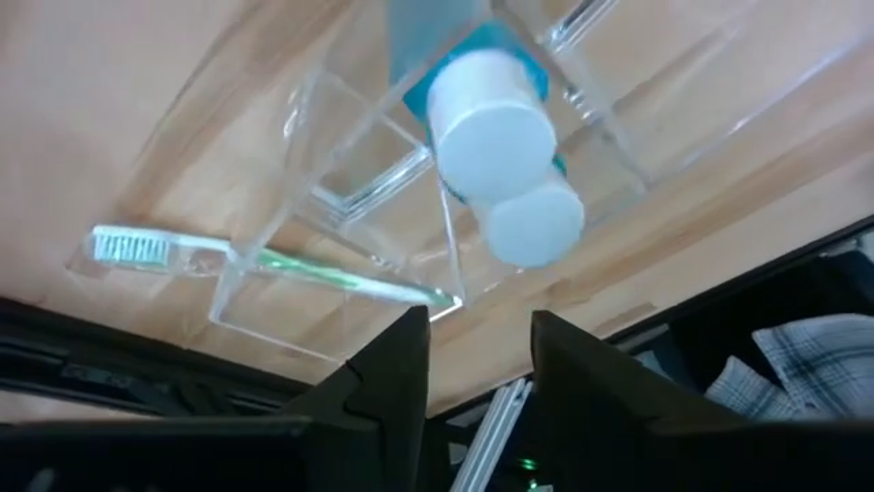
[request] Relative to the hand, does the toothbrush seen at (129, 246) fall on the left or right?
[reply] left
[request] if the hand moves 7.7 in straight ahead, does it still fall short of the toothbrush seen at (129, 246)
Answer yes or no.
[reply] no
